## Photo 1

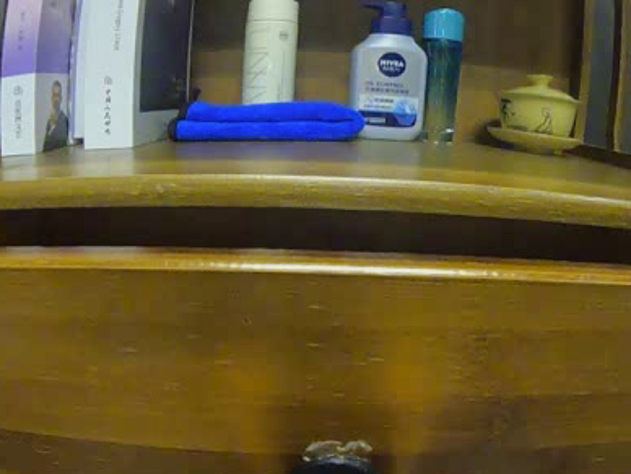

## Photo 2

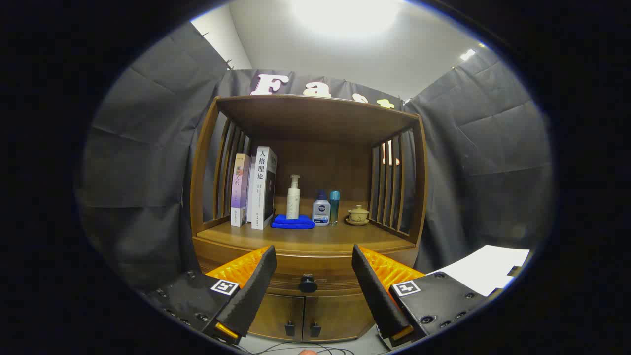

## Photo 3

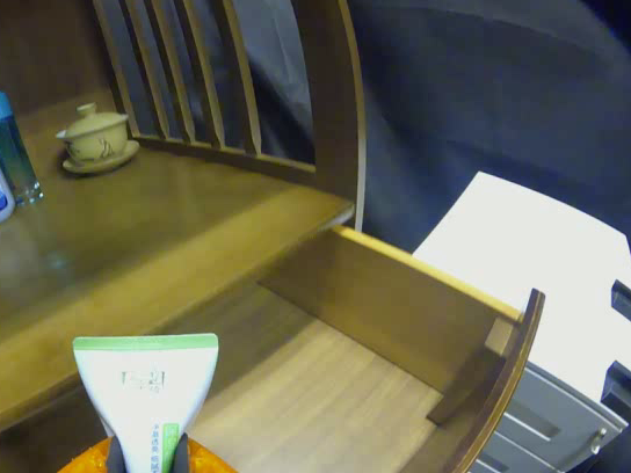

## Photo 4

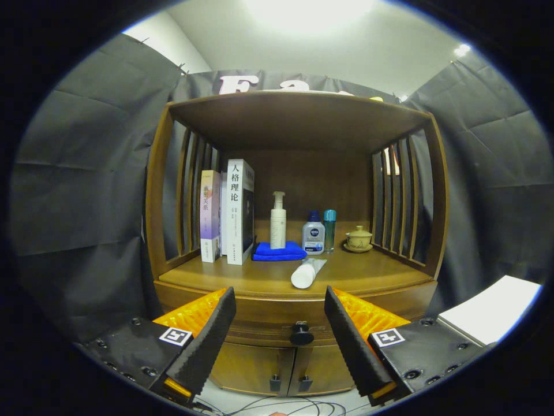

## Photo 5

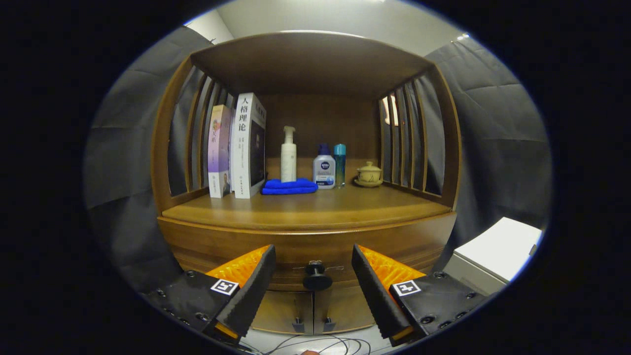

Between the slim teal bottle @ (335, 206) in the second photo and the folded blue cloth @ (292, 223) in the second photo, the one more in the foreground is the folded blue cloth.
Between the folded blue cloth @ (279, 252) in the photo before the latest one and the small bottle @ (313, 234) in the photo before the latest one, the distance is 11.0 cm.
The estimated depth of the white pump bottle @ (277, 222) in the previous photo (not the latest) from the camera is 51.4 cm.
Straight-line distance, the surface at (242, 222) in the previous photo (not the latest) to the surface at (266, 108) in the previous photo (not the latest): 28.3 cm.
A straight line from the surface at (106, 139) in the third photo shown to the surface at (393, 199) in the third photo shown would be 86.3 cm long.
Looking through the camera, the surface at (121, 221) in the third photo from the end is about 26.5 cm away.
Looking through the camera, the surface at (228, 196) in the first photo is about 20.1 cm away.
